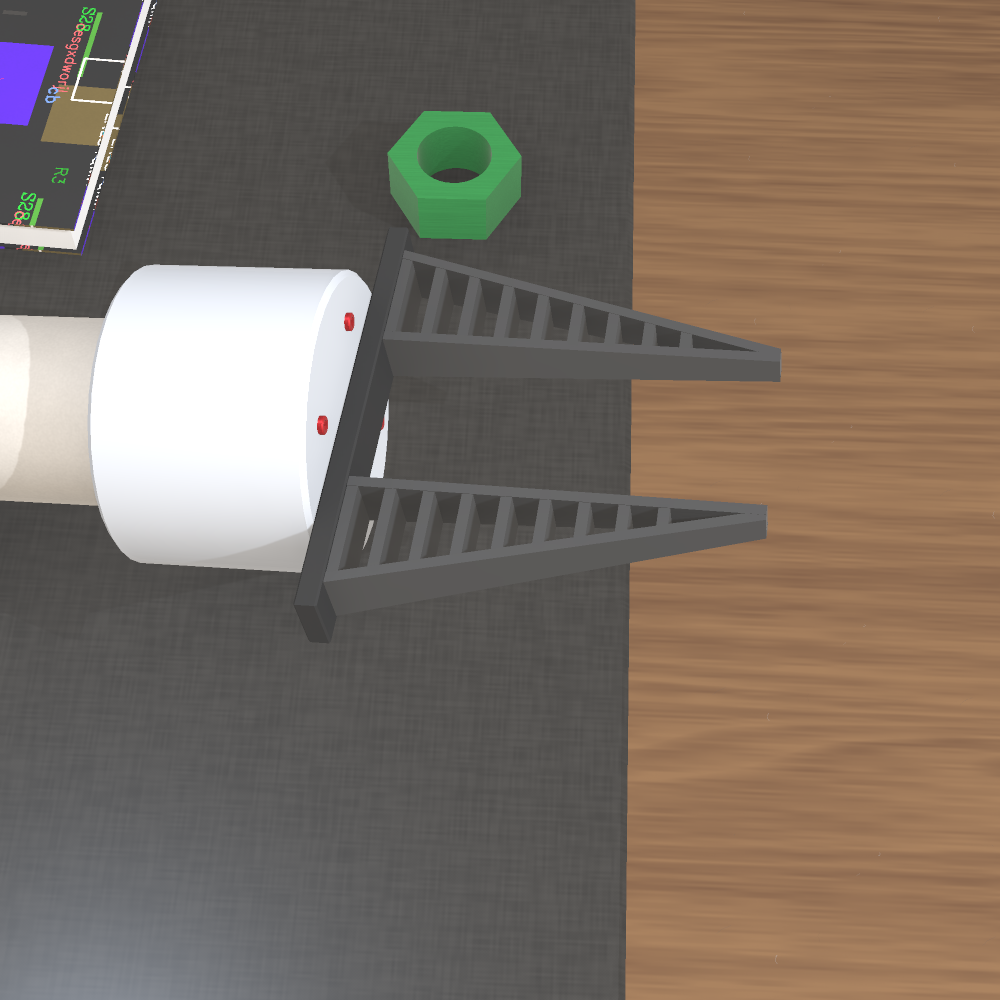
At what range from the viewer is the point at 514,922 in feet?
1.626

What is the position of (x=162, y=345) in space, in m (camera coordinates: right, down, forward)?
(-0.085, -0.039, 0.464)

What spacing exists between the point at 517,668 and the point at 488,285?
0.366 feet

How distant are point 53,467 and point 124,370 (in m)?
0.041

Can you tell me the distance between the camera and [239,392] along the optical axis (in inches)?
17.98

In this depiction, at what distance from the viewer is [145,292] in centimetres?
47.6

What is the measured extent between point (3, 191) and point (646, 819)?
0.720 metres

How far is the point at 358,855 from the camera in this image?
506 mm

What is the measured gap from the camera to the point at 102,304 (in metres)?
0.606

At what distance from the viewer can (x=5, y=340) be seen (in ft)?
1.614

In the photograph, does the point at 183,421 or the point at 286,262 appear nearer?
the point at 183,421

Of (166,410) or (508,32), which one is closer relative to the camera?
(166,410)

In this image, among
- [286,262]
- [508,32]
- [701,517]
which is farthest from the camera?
[508,32]

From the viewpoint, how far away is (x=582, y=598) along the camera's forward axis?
1.797 ft

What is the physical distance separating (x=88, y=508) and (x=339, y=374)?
12.4 centimetres

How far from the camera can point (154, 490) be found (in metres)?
0.466

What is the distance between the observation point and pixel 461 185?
606 mm

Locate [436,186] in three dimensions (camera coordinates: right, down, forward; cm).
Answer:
(-2.1, -10.3, 60.5)

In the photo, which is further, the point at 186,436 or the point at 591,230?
the point at 591,230

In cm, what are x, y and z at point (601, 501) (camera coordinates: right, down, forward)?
(2.5, 0.0, 46.0)

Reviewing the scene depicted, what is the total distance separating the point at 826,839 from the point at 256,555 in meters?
0.800

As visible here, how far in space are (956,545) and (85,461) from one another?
37.00 inches

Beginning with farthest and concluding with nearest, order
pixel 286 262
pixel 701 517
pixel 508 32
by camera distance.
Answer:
pixel 508 32 > pixel 286 262 > pixel 701 517
